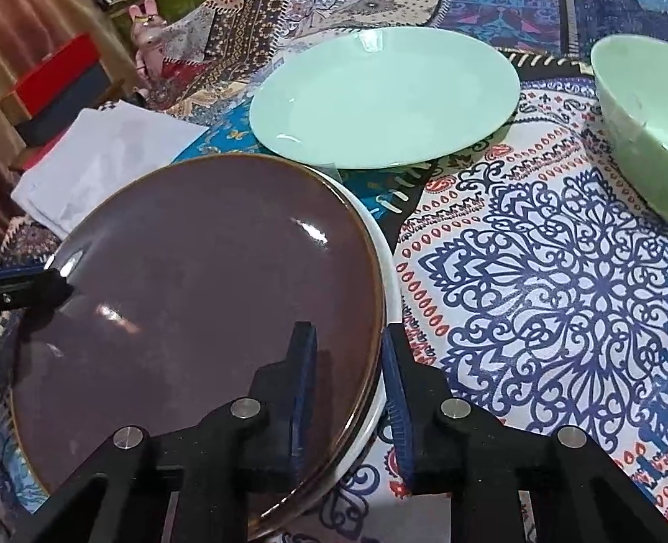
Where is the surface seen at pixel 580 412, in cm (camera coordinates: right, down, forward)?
(8.3, 5.0, 10.5)

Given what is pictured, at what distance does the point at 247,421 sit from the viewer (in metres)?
0.074

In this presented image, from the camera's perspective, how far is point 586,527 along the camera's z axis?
0.141 feet

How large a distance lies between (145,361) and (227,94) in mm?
616

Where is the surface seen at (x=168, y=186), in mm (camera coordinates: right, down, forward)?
(-91, -45, 194)

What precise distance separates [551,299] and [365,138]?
14.4 centimetres

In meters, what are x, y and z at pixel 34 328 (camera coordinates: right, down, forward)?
(-0.163, 0.034, 0.161)

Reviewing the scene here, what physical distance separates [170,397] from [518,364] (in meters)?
0.133

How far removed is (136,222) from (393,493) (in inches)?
7.13

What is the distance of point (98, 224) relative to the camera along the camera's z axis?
19.3cm

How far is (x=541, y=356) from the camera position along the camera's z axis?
117 millimetres

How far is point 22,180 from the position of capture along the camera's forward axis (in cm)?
56.4

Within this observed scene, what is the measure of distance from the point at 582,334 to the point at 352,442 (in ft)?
0.287

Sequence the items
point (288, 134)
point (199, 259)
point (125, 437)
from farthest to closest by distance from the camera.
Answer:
point (288, 134), point (199, 259), point (125, 437)

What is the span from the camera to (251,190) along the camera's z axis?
0.588 feet

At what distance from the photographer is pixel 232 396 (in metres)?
0.133

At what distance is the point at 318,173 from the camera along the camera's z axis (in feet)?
0.564

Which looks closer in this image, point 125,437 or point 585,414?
point 125,437

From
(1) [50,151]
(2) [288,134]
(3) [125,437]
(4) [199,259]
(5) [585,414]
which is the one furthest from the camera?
(1) [50,151]

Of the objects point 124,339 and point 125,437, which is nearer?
point 125,437

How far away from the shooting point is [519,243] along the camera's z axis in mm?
142

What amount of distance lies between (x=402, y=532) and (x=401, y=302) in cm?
8.2
